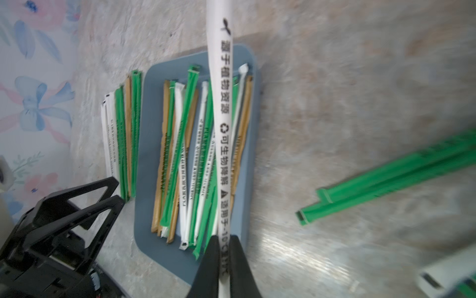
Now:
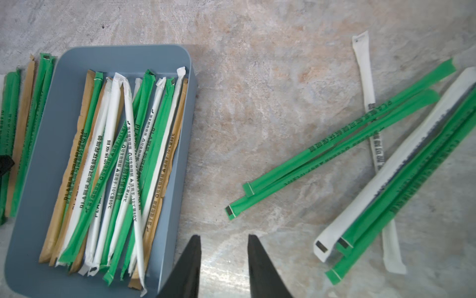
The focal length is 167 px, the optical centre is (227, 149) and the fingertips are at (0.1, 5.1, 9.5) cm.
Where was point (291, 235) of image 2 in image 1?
[382, 255]
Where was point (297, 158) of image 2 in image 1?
[398, 164]
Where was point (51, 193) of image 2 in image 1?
[152, 183]
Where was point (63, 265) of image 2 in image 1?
[165, 237]
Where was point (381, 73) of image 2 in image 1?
out of view
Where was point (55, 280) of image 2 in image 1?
[161, 247]
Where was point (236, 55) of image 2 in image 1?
[308, 35]
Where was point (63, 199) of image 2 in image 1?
[160, 189]
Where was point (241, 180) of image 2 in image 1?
[315, 185]
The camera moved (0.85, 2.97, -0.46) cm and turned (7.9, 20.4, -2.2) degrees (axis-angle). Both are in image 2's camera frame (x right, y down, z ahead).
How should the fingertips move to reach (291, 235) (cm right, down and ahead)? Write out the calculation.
Match in image 1: (382, 255)
Lens distortion: small
Without the rotation = (382, 255) rotated by (-7.9, -20.4, 2.2) degrees = (301, 266)
Shift in y = 266 - 235 = 31 px
Pixels from centre = 266 - 149 = 117 px
Depth = (focal length * move down - pixels from centre * move ahead) / shift = (167 * 2.97 - 117 * (-0.46)) / 31 = (495.99 - (-53.82)) / 31 = 549.81 / 31 = 17.7 cm
Right of the camera ~ 6.8 cm
Down from the camera ~ 8.6 cm
Offset = (right, down, depth) - fingertips = (6.8, 8.6, 17.7) - (0.1, 5.1, 9.5) = (6.7, 3.5, 8.2) cm
Would closing now pinch that exact spot? no
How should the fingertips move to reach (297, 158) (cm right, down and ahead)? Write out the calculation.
Match in image 1: (398, 164)
Lens distortion: small
Without the rotation = (398, 164) rotated by (-7.9, -20.4, 2.2) degrees = (307, 186)
Shift in y = 186 - 158 = 28 px
Pixels from centre = 186 - 149 = 37 px
Depth = (focal length * move down - pixels from centre * move ahead) / shift = (167 * 2.97 - 37 * (-0.46)) / 28 = (495.99 - (-17.02)) / 28 = 513.01 / 28 = 18.3 cm
Right of the camera = (x - centre x) * depth / focal length = (297 - 227) * 18.3 / 167 = 7.7 cm
Down from the camera = (y - centre y) * depth / focal length = (158 - 149) * 18.3 / 167 = 1.0 cm
Offset = (right, down, depth) - fingertips = (7.7, 1.0, 18.3) - (0.1, 5.1, 9.5) = (7.6, -4.1, 8.8) cm
Would closing now pinch that exact spot? no
